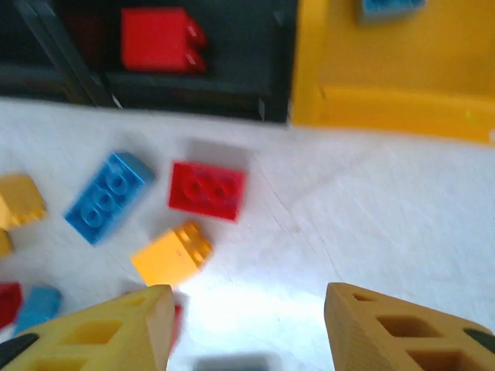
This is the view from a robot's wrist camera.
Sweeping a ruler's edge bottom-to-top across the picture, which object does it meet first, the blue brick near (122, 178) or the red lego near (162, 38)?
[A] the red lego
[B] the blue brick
B
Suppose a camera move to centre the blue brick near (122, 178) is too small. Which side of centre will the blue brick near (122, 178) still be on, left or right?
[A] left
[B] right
A
